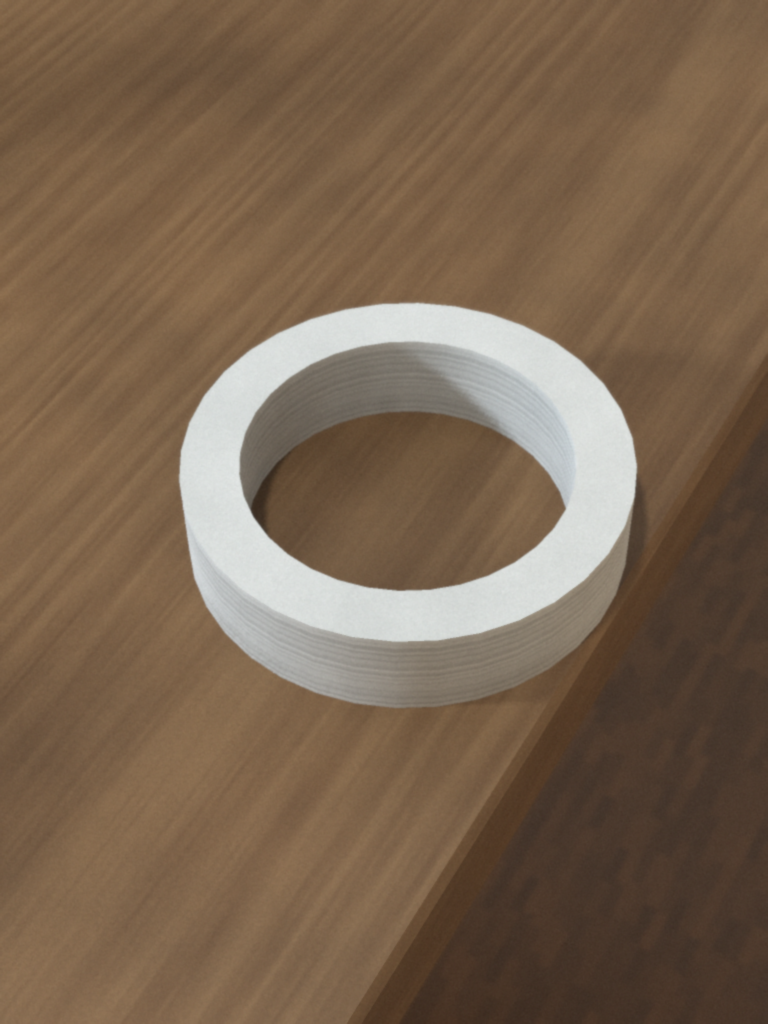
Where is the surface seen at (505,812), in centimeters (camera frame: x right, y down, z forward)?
(2.6, 6.4, 39.4)

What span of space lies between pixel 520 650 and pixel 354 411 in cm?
9.0

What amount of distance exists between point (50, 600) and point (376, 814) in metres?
0.094

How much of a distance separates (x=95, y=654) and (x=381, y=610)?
6.9 centimetres

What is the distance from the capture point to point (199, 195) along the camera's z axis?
0.513 meters

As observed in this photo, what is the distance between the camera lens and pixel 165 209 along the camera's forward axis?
509 mm

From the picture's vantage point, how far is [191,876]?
0.372 meters

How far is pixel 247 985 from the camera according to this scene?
35.6 centimetres

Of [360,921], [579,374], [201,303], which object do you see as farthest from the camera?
[201,303]

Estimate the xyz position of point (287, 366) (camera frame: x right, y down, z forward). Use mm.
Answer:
(-23, -34, 434)

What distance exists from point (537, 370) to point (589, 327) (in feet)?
0.162

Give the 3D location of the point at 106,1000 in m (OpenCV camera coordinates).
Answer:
(-0.054, 0.094, 0.355)

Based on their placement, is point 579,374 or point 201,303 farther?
point 201,303

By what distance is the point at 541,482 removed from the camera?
0.441 metres

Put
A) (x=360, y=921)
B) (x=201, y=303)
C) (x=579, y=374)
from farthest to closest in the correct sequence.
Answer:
(x=201, y=303), (x=579, y=374), (x=360, y=921)

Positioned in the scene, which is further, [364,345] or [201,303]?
[201,303]

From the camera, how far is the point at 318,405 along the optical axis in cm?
44.6

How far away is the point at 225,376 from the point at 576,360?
8.3cm

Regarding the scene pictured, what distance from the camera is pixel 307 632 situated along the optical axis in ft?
1.266

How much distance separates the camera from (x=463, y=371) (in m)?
0.443

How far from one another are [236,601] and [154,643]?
2.6cm

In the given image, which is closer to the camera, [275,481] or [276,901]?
[276,901]

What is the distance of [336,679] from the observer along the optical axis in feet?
1.296
